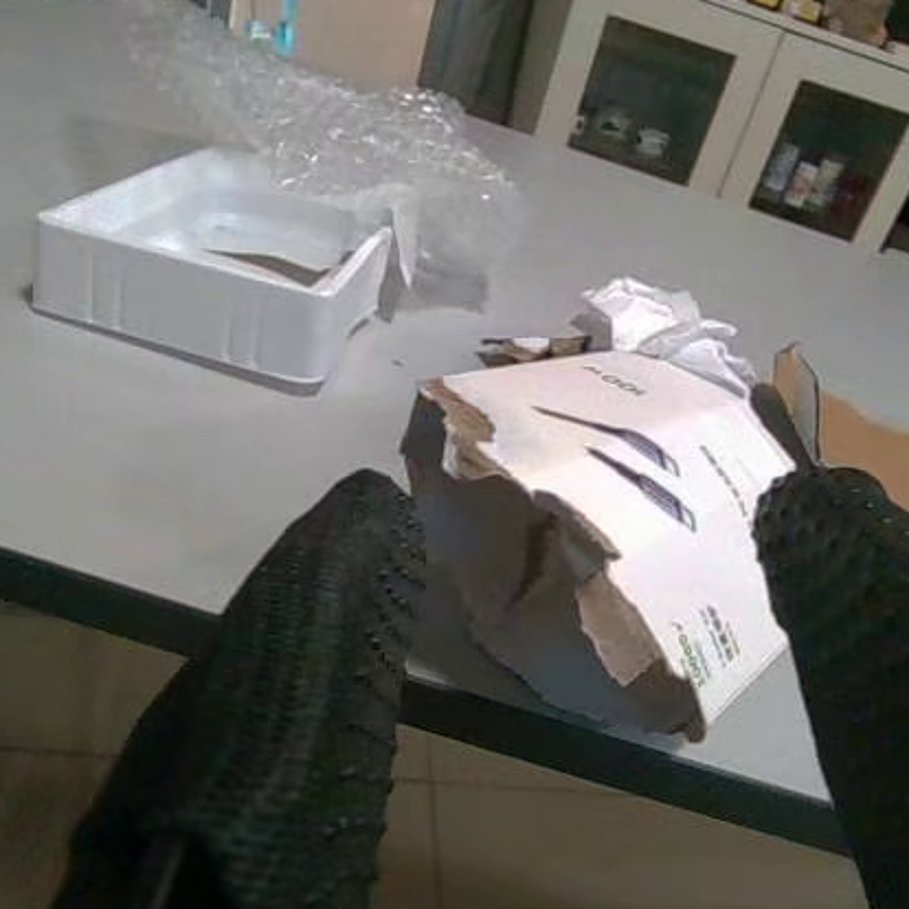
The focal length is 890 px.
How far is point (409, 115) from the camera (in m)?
0.389
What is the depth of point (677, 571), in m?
0.197
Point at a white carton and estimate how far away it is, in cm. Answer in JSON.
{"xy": [229, 304], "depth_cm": 28.2}
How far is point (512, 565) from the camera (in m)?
0.195
